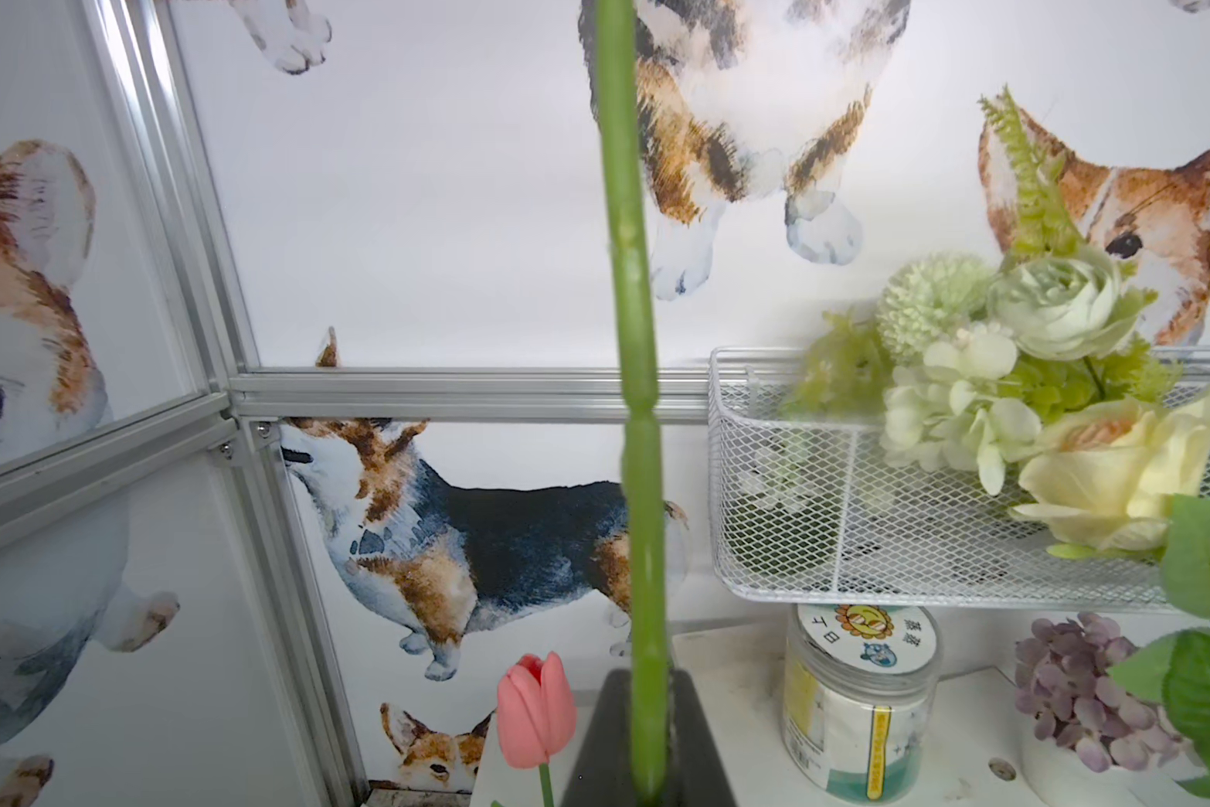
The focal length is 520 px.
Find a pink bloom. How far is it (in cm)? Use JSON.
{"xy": [537, 709], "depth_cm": 23.7}
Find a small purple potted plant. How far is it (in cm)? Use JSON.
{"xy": [1103, 728], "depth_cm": 31.7}
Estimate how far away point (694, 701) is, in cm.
8.5
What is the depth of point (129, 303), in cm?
35.0
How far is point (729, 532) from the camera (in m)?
0.309
